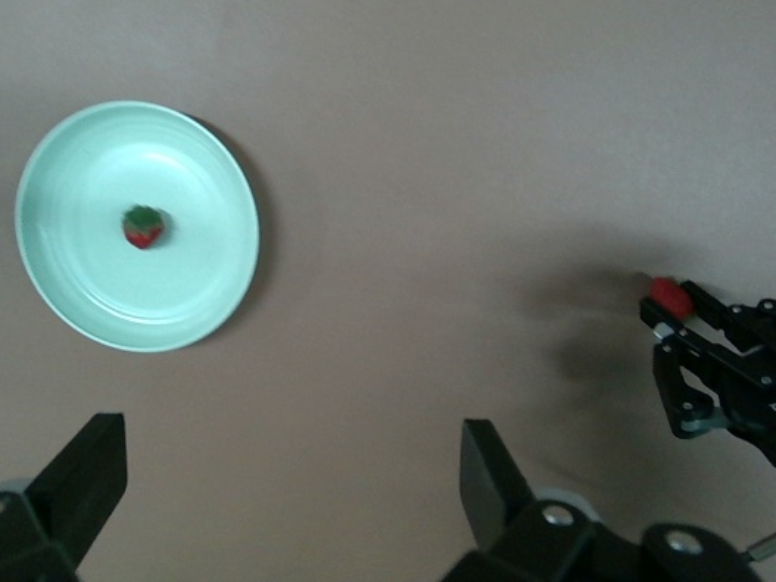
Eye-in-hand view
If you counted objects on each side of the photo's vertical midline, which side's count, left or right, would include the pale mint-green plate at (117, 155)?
Left.
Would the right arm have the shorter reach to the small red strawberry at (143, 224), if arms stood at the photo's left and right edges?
No.
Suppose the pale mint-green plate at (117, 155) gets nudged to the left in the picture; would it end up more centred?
No.
